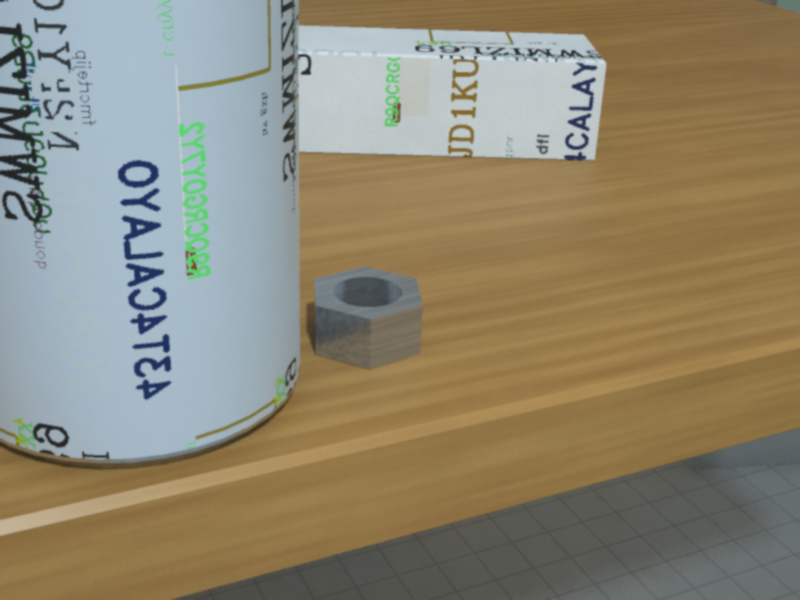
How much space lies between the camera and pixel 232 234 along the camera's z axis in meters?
0.205

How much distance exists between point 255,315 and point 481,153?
0.201 meters

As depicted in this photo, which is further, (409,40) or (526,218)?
(409,40)

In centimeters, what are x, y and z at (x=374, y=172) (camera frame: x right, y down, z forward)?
(-0.9, -4.5, 38.3)

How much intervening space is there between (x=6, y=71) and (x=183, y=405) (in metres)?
0.071

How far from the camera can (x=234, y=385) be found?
0.219 metres

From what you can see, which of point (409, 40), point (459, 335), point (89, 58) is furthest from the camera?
point (409, 40)

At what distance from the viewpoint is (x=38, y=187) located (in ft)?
0.619

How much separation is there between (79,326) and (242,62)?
57 millimetres

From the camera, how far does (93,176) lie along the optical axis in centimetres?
18.8

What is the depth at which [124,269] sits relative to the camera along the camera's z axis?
0.196 m

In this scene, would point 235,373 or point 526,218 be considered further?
point 526,218

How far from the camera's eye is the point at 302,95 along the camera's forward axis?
38.9cm

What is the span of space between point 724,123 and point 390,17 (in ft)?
0.764

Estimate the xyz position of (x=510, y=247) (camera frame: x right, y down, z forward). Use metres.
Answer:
(0.033, -0.016, 0.328)

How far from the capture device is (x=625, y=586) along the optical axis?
4.654 ft

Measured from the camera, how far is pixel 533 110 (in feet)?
1.290

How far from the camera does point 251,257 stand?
0.211 m

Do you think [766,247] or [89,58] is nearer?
[89,58]

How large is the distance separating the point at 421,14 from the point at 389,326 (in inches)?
16.09

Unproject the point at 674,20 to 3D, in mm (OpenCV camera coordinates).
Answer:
(161, -164, 639)

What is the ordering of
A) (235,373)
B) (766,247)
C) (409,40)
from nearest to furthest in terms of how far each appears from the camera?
(235,373) < (766,247) < (409,40)
